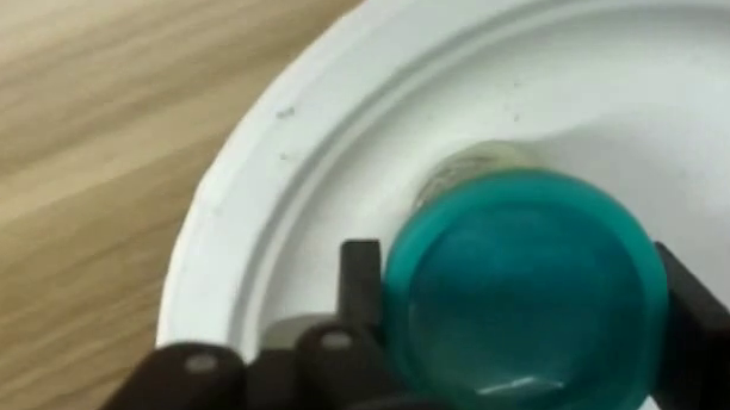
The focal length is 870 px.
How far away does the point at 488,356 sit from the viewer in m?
0.15

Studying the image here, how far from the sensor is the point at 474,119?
197mm

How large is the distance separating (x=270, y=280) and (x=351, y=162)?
0.03 metres

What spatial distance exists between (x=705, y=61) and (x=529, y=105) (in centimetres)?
3.9

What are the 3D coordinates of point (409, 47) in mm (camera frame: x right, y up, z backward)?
(9, 33, -181)

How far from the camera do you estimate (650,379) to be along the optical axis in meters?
0.15

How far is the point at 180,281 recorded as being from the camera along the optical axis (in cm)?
19.2

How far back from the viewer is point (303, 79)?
6.98 inches

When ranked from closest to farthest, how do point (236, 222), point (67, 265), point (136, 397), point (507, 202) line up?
1. point (136, 397)
2. point (507, 202)
3. point (236, 222)
4. point (67, 265)

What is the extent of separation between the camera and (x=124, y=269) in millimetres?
214

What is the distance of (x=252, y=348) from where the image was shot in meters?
0.20

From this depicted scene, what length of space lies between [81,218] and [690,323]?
139mm

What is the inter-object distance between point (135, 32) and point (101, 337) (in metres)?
0.08

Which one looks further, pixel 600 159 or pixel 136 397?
pixel 600 159

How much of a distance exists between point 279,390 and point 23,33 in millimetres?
118

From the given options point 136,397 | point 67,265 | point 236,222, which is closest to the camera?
point 136,397

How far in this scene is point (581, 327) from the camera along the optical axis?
152mm

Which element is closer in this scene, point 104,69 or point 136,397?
point 136,397

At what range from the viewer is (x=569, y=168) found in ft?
0.66

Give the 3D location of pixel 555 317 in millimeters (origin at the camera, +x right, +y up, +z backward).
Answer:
(33, -19, -152)

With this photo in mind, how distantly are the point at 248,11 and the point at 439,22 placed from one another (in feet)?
0.14

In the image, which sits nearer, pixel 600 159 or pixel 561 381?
pixel 561 381

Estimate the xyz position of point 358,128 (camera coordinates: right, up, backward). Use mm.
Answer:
(-1, 17, -187)
